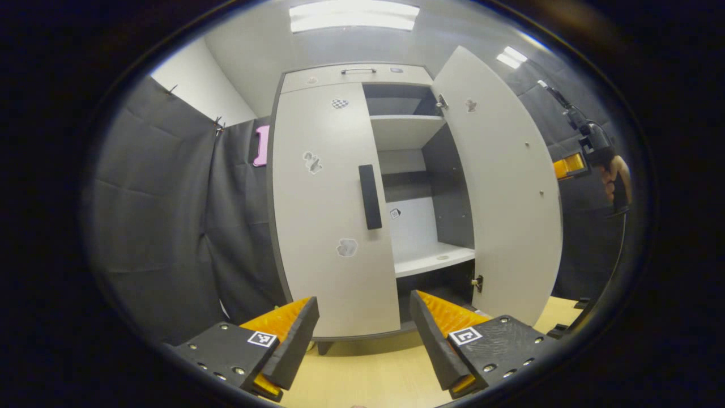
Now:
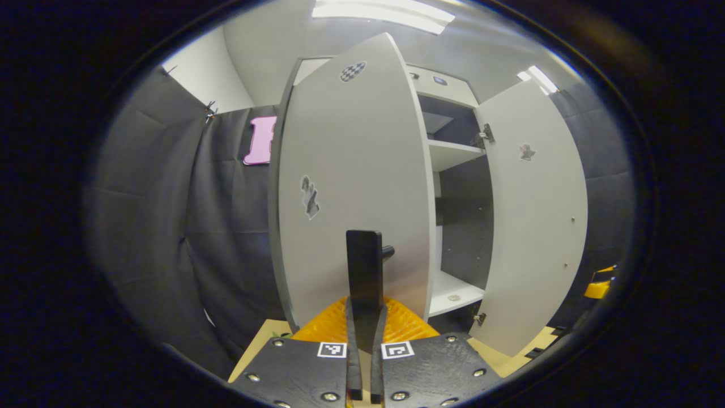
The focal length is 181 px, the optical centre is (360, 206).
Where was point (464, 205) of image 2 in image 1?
[439, 171]
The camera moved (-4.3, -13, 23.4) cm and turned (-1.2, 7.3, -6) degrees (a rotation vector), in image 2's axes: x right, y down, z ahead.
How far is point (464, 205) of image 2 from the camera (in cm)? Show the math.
In image 1: (439, 171)
Lens distortion: too large to triangulate
Estimated depth ≈ 41.7 cm
